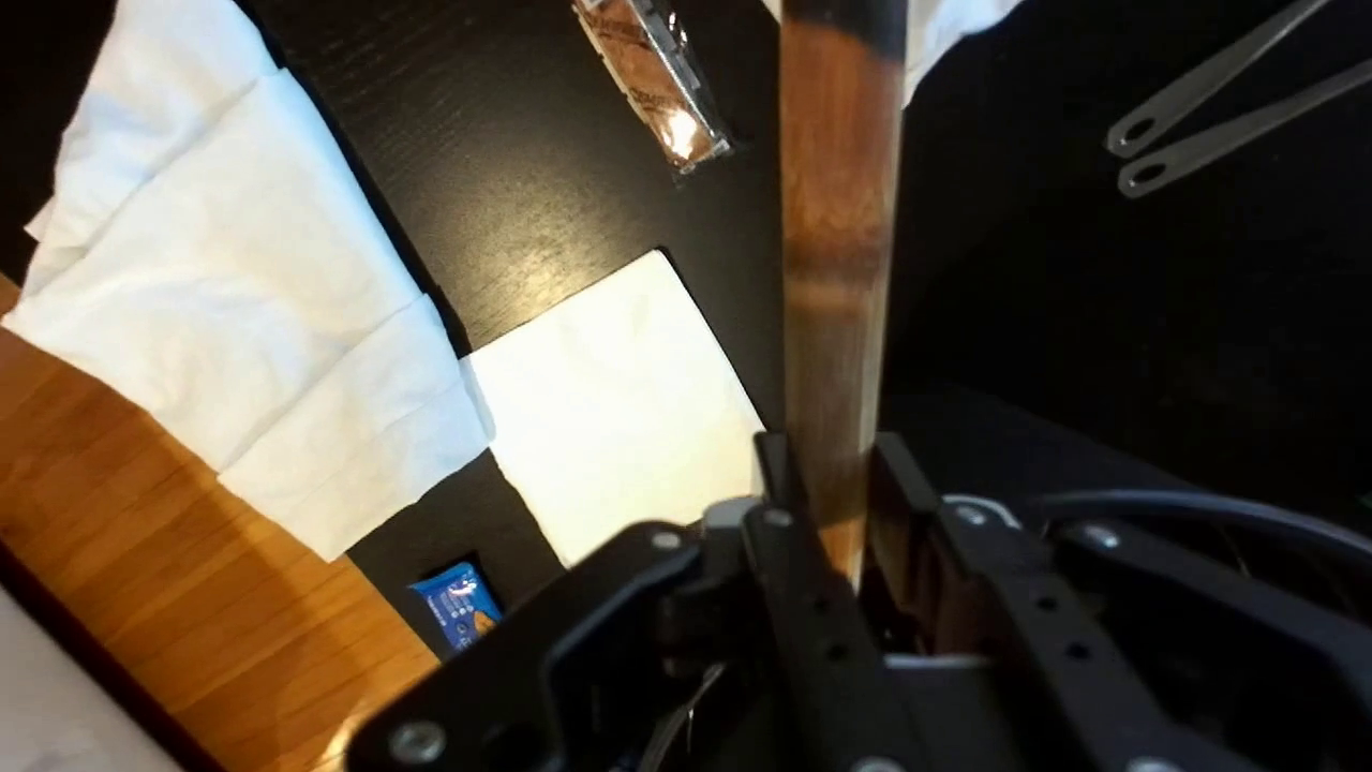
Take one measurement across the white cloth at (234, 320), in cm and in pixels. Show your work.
True span ≈ 29.0 cm
Opposite edges: (78, 105), (382, 524)
Span in the image = √((382 − 78)² + (524 − 105)²) = 518 px
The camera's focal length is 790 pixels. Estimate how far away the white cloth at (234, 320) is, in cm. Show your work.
Distance = focal length × true span ÷ span in the image = 790 × 29.0 ÷ 518 = 44.2 cm
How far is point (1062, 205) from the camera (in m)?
0.434
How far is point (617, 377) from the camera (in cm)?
49.0
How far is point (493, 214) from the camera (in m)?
0.466
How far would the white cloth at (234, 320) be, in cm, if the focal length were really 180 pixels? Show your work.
Distance = focal length × true span ÷ span in the image = 180 × 29.0 ÷ 518 = 10.1 cm
